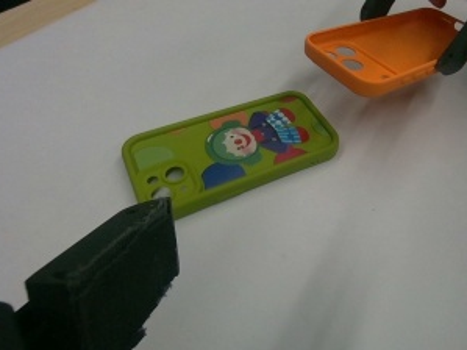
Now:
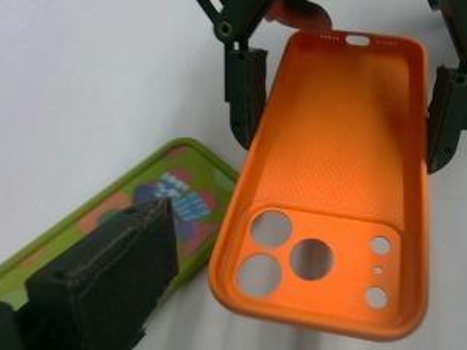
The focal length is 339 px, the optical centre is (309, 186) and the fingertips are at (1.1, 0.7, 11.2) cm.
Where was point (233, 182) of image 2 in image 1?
[323, 128]
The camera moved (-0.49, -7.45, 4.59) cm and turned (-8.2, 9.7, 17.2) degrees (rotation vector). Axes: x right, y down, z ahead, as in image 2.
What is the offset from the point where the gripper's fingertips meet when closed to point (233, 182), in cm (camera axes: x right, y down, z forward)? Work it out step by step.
In image 1: (323, 128)
Lens distortion: small
Corrected for the turn = (323, 128) rotated by (8.2, -9.7, -17.2) degrees = (239, 83)
Parallax in y = 83 - 182 = -99 px
Pixels from centre = 83 - 186 = -103 px
Depth = (focal length × move down - pixels from centre × move ahead) / parallax = (339 × (-7.45) - (-103) × 4.59) / (-99) = (-2525.55 - (-472.77)) / (-99) = -2052.78 / (-99) = 20.7 cm
Right of the camera = (x - centre x) × depth / focal length = (233 - 309) × 20.7 / 339 = -4.6 cm
Down from the camera = (y - centre y) × depth / focal length = (182 - 186) × 20.7 / 339 = -0.2 cm
From the fingertips = (right, down, depth) - fingertips = (-4.6, -0.2, 20.7) - (1.1, 0.7, 11.2) = (-5.7, -0.9, 9.5) cm
Between the fingers? no
